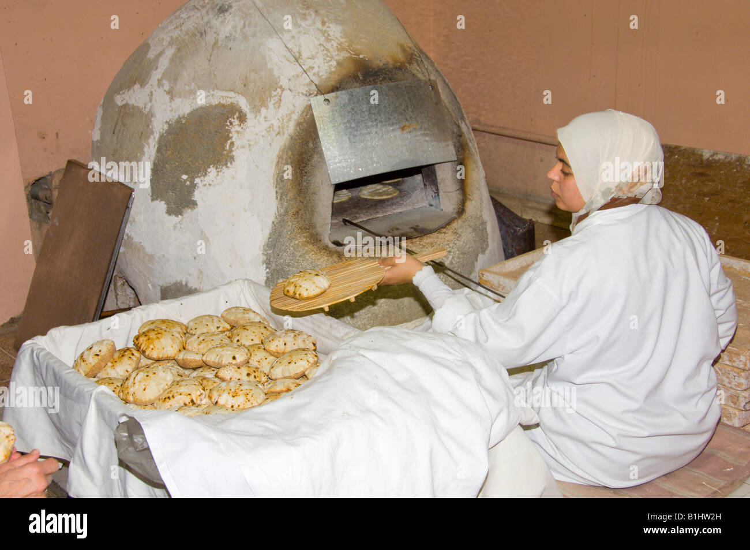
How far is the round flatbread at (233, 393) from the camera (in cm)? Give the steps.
Endpoints: (209, 398), (265, 394)
True span ≈ 18.9 cm
Apparent span = √((265 − 209)² + (398 − 394)²) = 56 px
Focal length ≈ 710 px
Distance from the camera = focal length × true span ÷ apparent span = 710 × 18.9 ÷ 56 = 239.6 cm
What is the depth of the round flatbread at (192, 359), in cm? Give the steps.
Endpoints: (174, 359), (203, 360)
True span ≈ 10.6 cm
Apparent span = √((203 − 174)² + (360 − 359)²) = 29 px
Distance from the camera = focal length × true span ÷ apparent span = 710 × 10.6 ÷ 29 = 259.5 cm
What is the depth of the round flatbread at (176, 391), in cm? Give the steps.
Endpoints: (153, 402), (205, 394)
True span ≈ 17.4 cm
Apparent span = √((205 − 153)² + (402 − 394)²) = 53 px
Distance from the camera = focal length × true span ÷ apparent span = 710 × 17.4 ÷ 53 = 233.1 cm
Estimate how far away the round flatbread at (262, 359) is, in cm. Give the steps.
Endpoints: (247, 346), (274, 362)
True span ≈ 11.8 cm
Apparent span = √((274 − 247)² + (362 − 346)²) = 31 px
Distance from the camera = focal length × true span ÷ apparent span = 710 × 11.8 ÷ 31 = 270.3 cm
